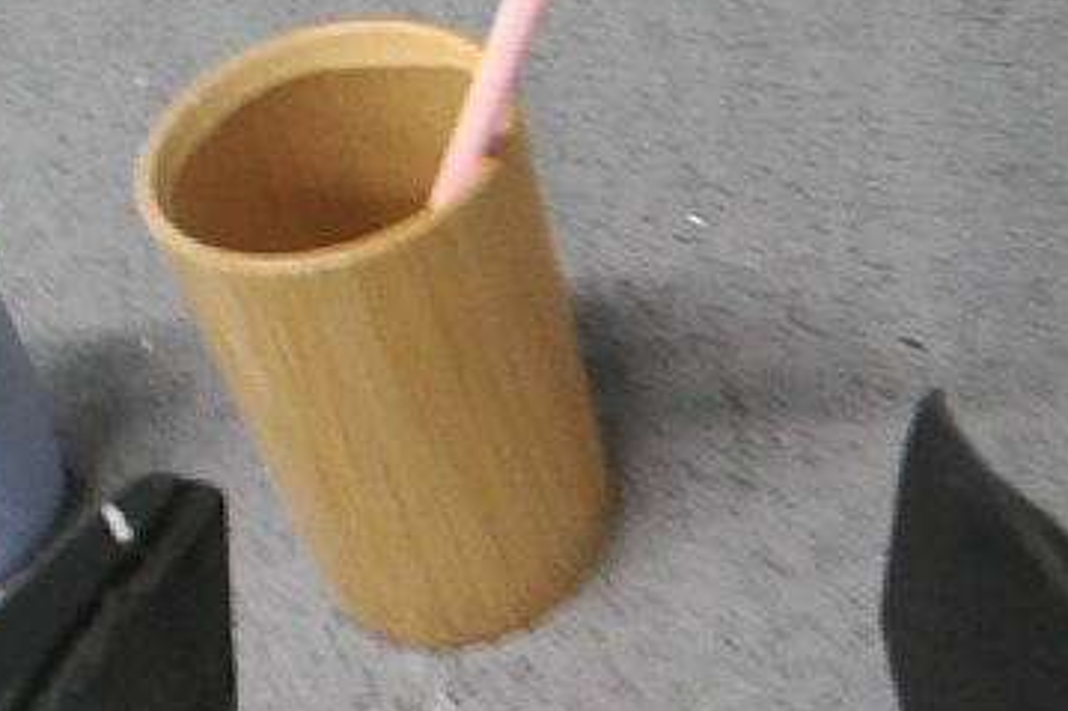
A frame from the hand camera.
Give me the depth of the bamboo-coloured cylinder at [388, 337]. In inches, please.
11.3 in
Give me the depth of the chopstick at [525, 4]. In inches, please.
10.2 in
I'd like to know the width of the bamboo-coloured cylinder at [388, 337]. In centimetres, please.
7.4 cm
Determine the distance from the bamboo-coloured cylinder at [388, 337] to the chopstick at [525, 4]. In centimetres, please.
7.4 cm
